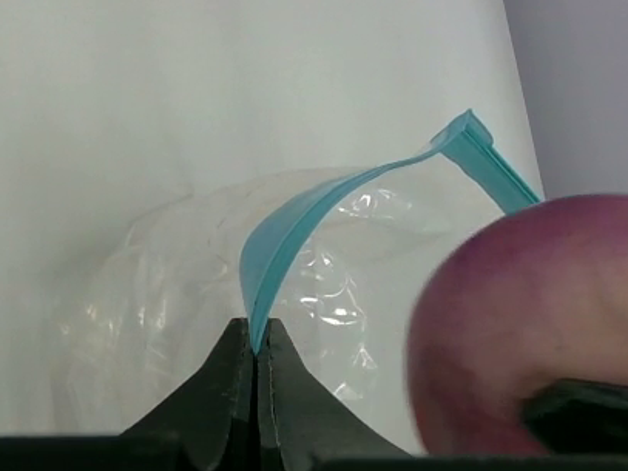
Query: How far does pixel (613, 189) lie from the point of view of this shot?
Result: 637 millimetres
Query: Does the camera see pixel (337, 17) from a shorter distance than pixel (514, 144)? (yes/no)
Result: Yes
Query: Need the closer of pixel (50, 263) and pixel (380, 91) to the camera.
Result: Pixel (50, 263)
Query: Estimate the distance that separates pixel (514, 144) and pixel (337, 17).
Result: 252 millimetres
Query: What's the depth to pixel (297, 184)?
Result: 386 millimetres
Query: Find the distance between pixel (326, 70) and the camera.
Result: 430 millimetres
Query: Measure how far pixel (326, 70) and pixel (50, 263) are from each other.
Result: 245 millimetres
